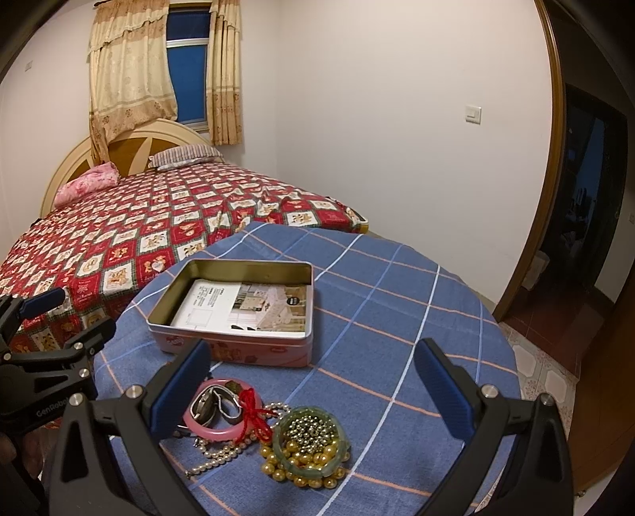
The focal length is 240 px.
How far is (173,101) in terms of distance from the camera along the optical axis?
62.01 inches

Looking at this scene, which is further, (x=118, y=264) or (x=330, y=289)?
(x=118, y=264)

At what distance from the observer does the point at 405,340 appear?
0.29 metres

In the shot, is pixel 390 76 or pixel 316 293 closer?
pixel 316 293

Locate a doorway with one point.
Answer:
(587,218)

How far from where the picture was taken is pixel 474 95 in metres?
0.78

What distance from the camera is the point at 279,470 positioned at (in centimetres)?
14.7

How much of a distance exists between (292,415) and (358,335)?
147mm

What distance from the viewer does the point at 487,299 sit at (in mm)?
1123

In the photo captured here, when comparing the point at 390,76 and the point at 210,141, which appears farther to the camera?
the point at 210,141

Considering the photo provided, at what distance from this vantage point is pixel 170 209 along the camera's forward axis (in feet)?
2.34

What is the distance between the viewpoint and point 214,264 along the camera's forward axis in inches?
14.30

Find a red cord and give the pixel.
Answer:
[251, 413]

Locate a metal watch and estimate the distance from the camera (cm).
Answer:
(210,403), 19.4 cm

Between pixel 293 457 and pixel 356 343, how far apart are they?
0.17 metres

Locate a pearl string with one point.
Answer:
[222, 453]

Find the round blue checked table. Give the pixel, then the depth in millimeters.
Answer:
[396,317], 327 millimeters

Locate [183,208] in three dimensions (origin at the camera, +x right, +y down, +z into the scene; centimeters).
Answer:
(-41.3, -20.3, 70.1)

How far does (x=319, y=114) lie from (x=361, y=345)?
198.0 cm

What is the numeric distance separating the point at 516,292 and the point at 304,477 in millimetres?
1418

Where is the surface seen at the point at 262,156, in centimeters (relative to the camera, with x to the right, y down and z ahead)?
(-51.7, -123.9, 238.5)

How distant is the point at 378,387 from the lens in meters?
0.23

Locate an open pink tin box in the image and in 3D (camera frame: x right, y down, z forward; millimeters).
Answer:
(238, 345), at (-76, 79, 241)
